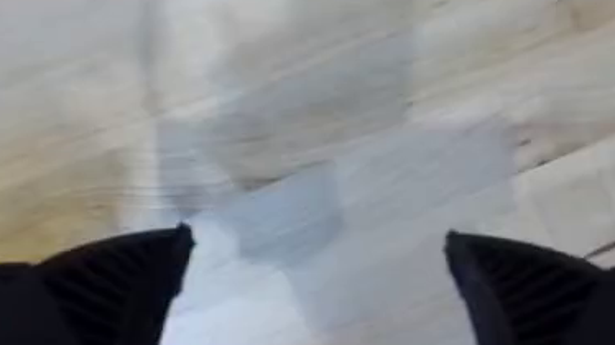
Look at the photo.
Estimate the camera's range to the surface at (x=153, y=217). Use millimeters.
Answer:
313
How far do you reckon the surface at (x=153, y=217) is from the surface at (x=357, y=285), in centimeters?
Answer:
11.5
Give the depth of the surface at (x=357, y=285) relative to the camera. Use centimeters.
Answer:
32.9
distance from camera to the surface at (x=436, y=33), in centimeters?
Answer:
30.2
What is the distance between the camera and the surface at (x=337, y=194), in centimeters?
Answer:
31.7
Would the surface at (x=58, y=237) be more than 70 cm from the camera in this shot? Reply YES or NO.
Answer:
NO.
